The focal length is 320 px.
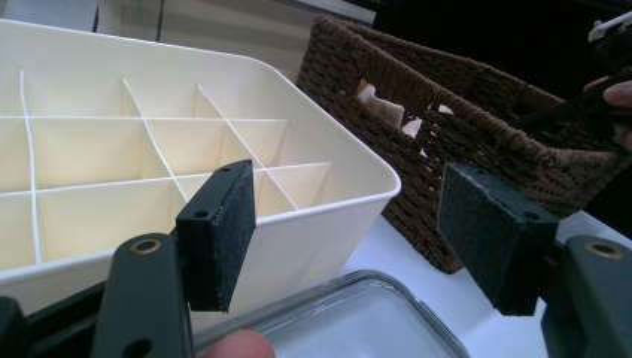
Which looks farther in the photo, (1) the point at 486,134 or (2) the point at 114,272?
(1) the point at 486,134

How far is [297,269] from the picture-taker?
17.6 cm

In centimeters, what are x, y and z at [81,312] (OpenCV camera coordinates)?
(-4.5, 2.6, 6.1)

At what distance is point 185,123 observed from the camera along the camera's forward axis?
22.4cm

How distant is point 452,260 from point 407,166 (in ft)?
0.272

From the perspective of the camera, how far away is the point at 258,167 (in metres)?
0.213

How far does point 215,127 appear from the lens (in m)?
0.239

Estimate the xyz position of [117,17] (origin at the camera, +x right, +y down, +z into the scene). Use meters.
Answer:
(-0.759, -0.620, 1.233)

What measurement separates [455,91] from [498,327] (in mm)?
432

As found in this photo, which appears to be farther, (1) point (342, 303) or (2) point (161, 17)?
(2) point (161, 17)

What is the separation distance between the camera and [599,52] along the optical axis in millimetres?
331

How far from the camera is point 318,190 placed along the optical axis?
25.1 cm

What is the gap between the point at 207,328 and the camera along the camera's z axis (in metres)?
0.162

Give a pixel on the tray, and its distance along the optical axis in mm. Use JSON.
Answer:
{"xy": [112, 149], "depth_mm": 204}

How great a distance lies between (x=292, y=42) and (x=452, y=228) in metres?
1.724

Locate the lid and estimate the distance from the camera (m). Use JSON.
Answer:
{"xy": [358, 319], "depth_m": 0.198}

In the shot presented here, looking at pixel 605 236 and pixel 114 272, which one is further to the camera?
pixel 605 236

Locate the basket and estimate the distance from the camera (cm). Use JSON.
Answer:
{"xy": [461, 149], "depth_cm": 23.5}

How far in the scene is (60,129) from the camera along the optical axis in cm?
18.2
